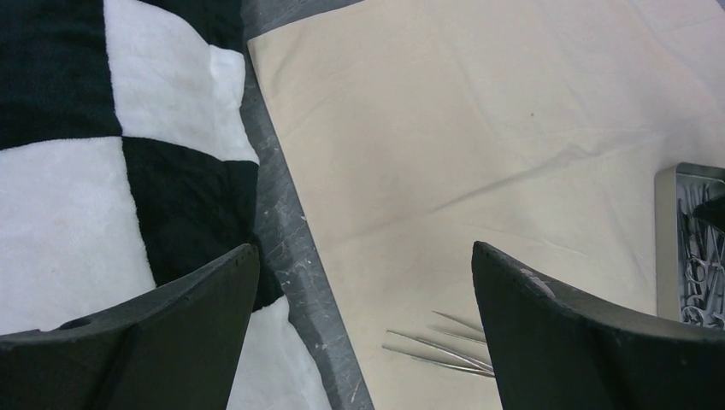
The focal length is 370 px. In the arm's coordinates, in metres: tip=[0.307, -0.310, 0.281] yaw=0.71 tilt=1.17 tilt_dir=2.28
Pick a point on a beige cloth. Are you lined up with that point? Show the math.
Beige cloth: at (484, 120)
Where the gripper would land, going straight down: (366, 291)
Error right in the image ≈ 0.144 m
Error up in the image ≈ 0.200 m
Image right, in the arm's axes = (cos(yaw), sin(yaw)) = (cos(0.71), sin(0.71)) = (0.758, 0.652)
Image up, in the arm's axes = (-sin(yaw), cos(yaw)) = (-0.652, 0.758)
Move = error right × image right + error up × image up = 0.144 × (0.758, 0.652) + 0.200 × (-0.652, 0.758) = (-0.021, 0.245) m
New position = tip + move = (0.307, -0.310) + (-0.021, 0.245) = (0.286, -0.065) m
Distance to move = √((-0.021)² + 0.245²) = 0.246 m
Lined up (within 0.02 m)? 0.246 ≥ 0.02, so no
